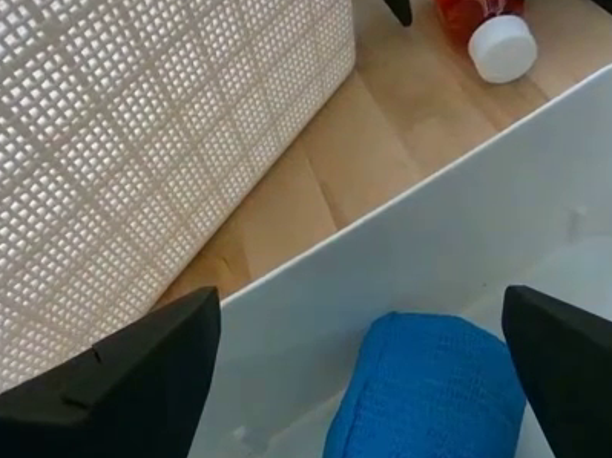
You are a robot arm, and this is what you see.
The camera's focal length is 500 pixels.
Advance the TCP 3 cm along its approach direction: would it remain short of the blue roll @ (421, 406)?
no
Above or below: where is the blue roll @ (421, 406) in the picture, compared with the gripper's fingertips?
below
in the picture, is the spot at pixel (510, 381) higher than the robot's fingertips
no
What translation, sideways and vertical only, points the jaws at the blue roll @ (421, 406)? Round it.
right by 2 cm, down by 4 cm
